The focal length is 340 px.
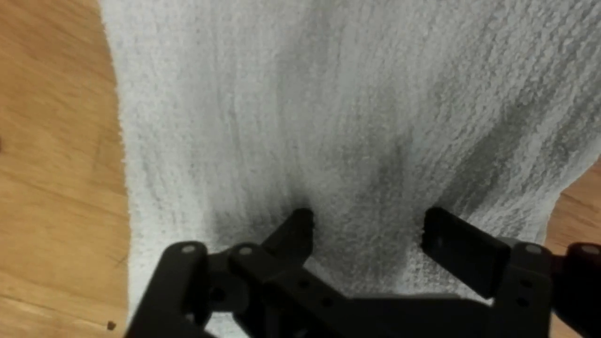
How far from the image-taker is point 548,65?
128mm

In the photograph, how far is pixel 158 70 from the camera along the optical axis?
130mm

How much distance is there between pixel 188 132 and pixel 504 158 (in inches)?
5.11

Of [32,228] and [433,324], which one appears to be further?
[32,228]

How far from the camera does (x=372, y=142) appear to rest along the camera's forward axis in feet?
0.462

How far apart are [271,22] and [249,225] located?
0.084 m

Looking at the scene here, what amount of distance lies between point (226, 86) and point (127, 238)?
9.0 cm

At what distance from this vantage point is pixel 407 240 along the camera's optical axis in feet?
0.507

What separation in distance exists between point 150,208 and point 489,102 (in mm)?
147

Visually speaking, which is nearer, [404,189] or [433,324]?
[433,324]

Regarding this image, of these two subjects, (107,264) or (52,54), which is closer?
(52,54)

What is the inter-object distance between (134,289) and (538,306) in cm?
16.6

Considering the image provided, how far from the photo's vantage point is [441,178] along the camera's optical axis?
14.6 centimetres

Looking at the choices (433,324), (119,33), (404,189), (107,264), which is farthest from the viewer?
(107,264)

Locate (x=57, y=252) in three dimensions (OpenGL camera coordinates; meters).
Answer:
(-0.117, -0.039, -0.165)

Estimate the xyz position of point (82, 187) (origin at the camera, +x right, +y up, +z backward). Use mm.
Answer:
(-98, -7, -155)

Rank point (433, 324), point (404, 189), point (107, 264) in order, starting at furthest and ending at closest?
1. point (107, 264)
2. point (404, 189)
3. point (433, 324)

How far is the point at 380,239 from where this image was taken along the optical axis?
0.501 feet

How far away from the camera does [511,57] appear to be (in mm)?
129

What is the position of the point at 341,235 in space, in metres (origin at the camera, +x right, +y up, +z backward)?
(0.017, -0.028, -0.152)

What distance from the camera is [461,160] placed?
143mm

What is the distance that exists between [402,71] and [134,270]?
0.150 m

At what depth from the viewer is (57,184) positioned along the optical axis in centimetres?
15.4
